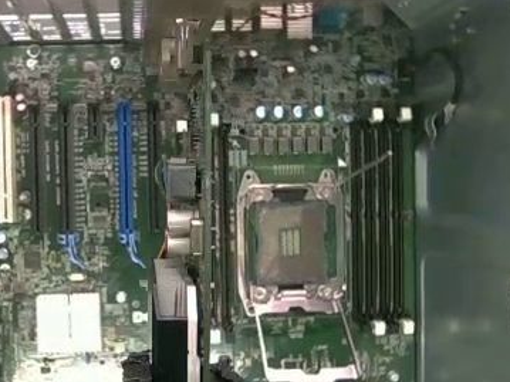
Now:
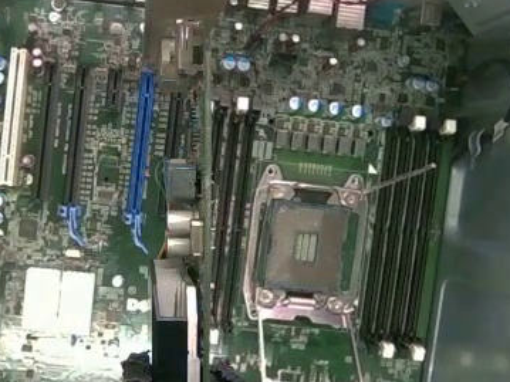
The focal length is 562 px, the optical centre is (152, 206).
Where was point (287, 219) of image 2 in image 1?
[270, 218]
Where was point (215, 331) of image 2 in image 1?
[216, 331]
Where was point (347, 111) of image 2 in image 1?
[310, 112]
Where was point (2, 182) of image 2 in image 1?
[3, 220]
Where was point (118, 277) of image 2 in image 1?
[121, 293]
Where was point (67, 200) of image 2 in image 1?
[65, 229]
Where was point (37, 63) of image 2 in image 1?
[21, 107]
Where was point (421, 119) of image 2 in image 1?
[378, 111]
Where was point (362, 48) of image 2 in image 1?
[316, 54]
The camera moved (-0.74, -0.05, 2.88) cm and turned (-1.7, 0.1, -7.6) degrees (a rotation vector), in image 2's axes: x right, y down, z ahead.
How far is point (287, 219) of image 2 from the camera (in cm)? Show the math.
In image 1: (270, 218)
Lens distortion: small
With the camera's turn undone = (270, 218) rotated by (1.7, -0.1, 7.6) degrees = (267, 217)
Shift in x = 267 - 287 = -20 px
Pixels from centre = 267 - 152 = 115 px
Depth = (focal length * move right - pixels from centre * move ahead) / shift = (562 * (-0.74) - 115 * 2.88) / (-20) = (-415.88 - 331.2) / (-20) = -747.08 / (-20) = 37.4 cm
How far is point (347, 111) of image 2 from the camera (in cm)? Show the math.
In image 1: (310, 112)
Lens distortion: small
With the camera's turn undone = (310, 112) rotated by (1.7, -0.1, 7.6) degrees = (322, 117)
Shift in x = 322 - 347 = -25 px
Pixels from centre = 322 - 152 = 170 px
Depth = (focal length * move right - pixels from centre * move ahead) / shift = (562 * (-0.74) - 170 * 2.88) / (-25) = (-415.88 - 489.6) / (-25) = -905.48 / (-25) = 36.2 cm
